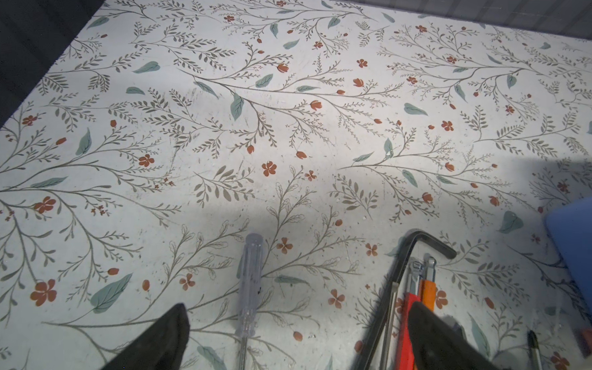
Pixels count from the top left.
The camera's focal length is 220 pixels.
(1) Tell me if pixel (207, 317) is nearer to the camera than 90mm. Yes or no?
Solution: no
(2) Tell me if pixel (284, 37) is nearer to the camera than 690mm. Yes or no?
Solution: yes
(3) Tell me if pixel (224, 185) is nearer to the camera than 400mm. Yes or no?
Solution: yes
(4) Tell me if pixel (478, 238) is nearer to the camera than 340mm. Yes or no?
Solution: yes
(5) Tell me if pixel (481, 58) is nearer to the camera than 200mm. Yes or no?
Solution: no
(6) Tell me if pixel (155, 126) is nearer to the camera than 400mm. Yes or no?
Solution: yes
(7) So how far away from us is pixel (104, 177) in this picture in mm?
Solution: 224
